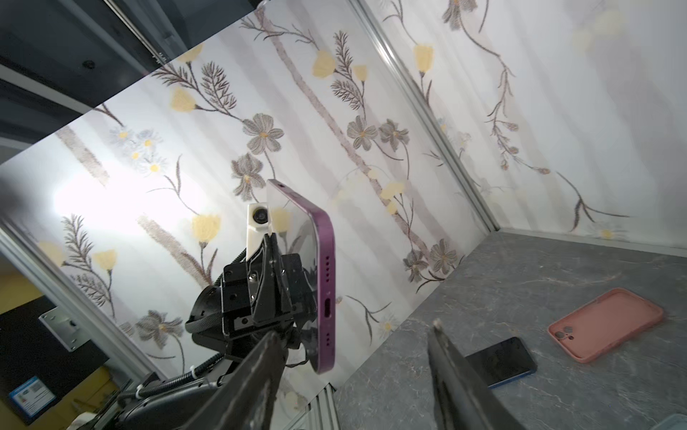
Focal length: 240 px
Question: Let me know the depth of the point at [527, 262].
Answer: Estimated at 63.3 cm.

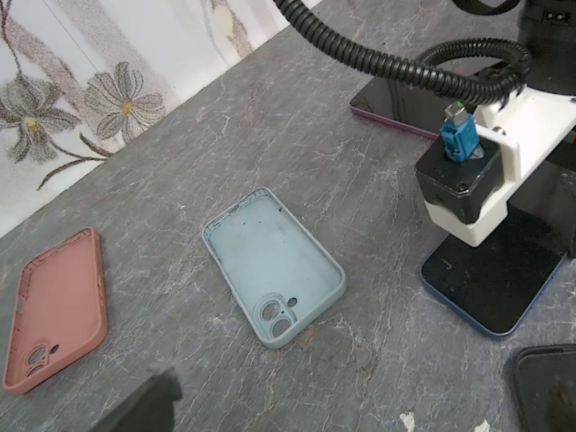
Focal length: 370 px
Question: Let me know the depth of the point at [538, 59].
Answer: Estimated at 17.3 cm.

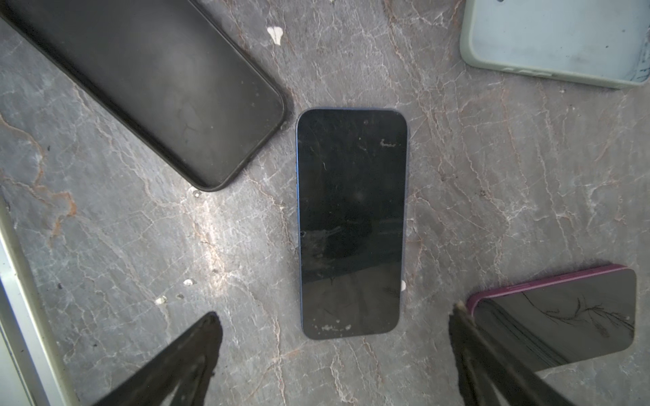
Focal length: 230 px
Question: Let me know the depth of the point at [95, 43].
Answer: Estimated at 12.7 cm.

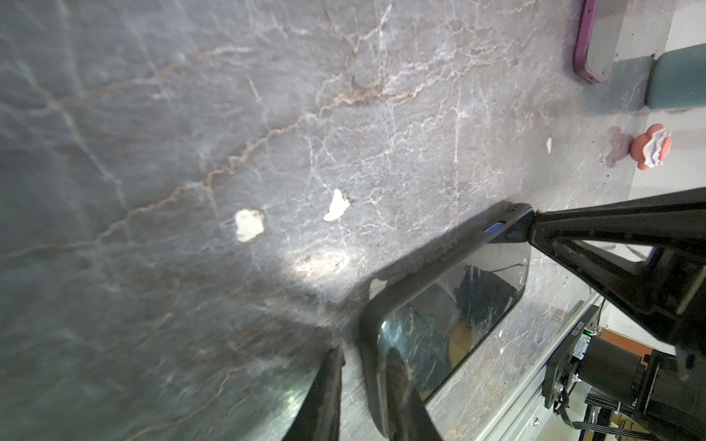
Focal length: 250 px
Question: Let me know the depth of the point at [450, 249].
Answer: Estimated at 13.3 cm.

